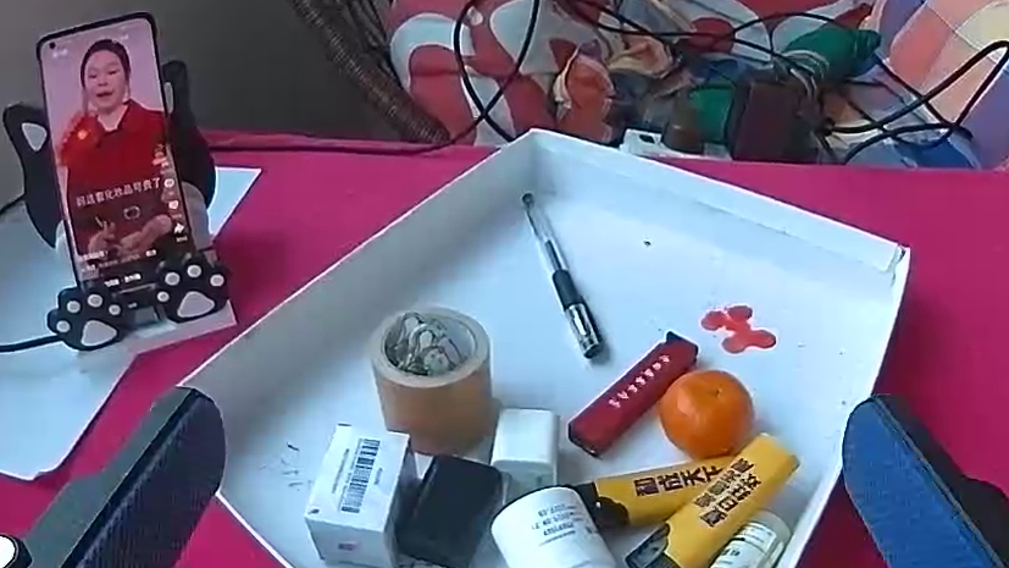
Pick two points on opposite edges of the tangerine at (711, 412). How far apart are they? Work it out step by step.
Actual span ≈ 3.9 cm
Opposite edges: (675, 445), (742, 384)
Span in pixels = √((742 − 675)² + (445 − 384)²) = 91 px
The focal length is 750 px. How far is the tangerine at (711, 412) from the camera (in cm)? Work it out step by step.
Distance from the camera = focal length × actual span / span in pixels = 750 × 3.9 / 91 = 32.1 cm
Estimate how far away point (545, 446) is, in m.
0.294
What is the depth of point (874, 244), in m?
0.383
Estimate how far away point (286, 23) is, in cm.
92.5
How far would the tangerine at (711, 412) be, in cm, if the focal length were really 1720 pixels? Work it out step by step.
Distance from the camera = focal length × actual span / span in pixels = 1720 × 3.9 / 91 = 73.7 cm
